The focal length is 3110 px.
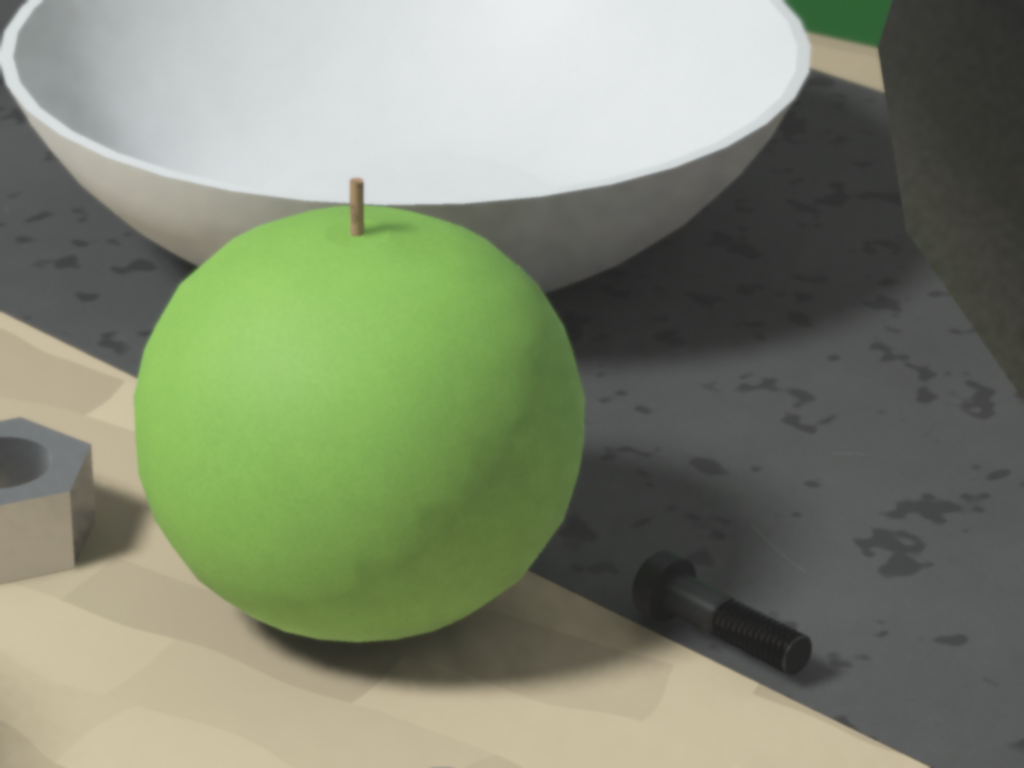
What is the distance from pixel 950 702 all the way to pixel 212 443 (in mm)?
139

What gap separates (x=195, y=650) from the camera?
56.4 cm

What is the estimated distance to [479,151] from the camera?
75.5cm

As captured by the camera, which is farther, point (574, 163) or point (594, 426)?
point (574, 163)

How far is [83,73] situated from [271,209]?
117mm

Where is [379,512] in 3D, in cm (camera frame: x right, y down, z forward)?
(-2.2, 2.2, 52.5)

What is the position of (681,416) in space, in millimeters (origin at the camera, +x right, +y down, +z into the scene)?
(35, 7, 645)

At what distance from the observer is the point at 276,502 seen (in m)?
0.526

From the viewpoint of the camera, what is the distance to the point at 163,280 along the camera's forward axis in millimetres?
700

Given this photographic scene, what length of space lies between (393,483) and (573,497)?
0.316ft

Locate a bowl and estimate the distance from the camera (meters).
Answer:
(410, 113), 0.767 meters

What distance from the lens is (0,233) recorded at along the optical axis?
72.1cm

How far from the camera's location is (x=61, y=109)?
2.315ft

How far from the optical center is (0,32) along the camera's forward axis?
83.4cm

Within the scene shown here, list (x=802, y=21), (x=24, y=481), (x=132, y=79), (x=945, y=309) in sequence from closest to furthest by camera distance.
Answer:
1. (x=24, y=481)
2. (x=945, y=309)
3. (x=132, y=79)
4. (x=802, y=21)

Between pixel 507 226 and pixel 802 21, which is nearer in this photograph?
pixel 507 226

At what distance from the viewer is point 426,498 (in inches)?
20.71

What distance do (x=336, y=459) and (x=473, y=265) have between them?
0.046 metres
